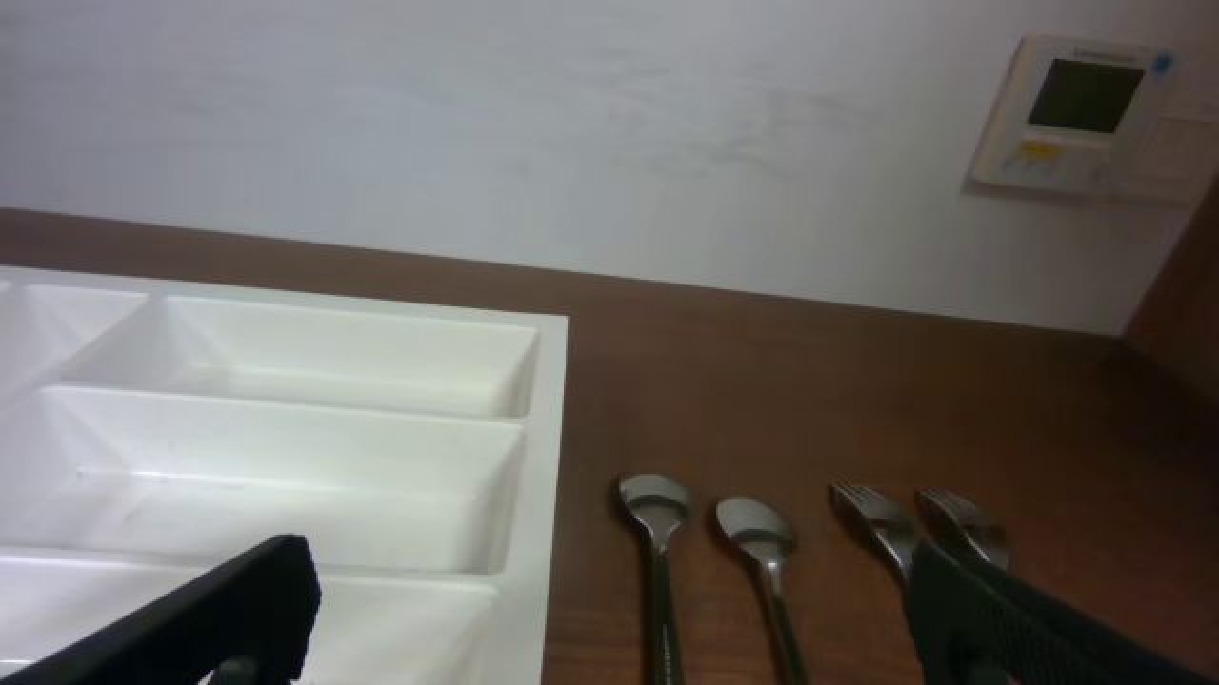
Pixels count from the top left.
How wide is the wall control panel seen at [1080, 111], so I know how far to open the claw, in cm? ~14.9 cm
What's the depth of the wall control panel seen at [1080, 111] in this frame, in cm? ~55.6 cm
